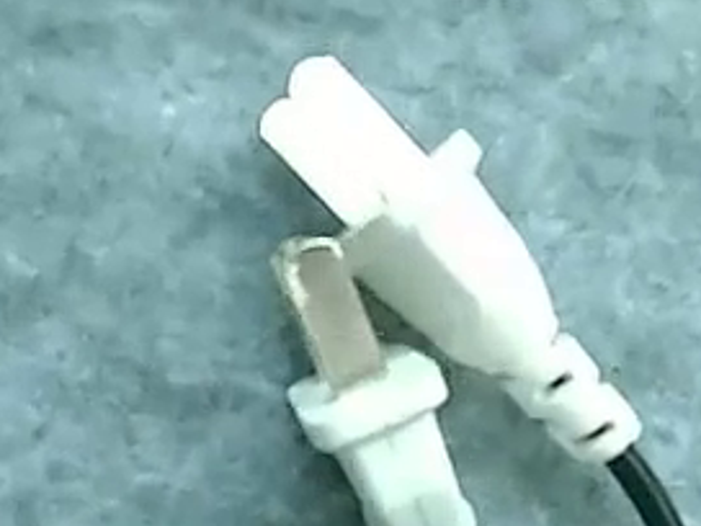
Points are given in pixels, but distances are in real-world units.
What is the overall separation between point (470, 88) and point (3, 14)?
5.4 cm

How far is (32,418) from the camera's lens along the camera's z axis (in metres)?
0.12

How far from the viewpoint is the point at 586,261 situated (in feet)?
0.47

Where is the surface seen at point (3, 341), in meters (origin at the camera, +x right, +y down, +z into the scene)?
(-0.038, 0.009, 0.125)

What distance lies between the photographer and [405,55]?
0.14m

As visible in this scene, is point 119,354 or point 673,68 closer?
point 119,354

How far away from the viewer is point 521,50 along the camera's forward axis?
145mm

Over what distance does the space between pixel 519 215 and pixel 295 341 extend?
0.03 meters

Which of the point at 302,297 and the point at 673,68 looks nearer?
the point at 302,297

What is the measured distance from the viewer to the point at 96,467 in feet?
0.41

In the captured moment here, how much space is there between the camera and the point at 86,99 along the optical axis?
132 mm

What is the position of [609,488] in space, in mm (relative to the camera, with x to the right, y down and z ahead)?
(31, 27, 138)

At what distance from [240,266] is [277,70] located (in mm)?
24

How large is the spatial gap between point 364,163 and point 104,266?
0.03 meters

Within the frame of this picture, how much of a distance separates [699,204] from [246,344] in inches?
2.34

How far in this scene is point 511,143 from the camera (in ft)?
0.47

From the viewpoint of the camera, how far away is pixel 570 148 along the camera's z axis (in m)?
0.14

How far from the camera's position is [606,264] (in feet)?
0.47

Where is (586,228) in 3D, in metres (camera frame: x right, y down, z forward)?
(0.029, -0.004, 0.143)
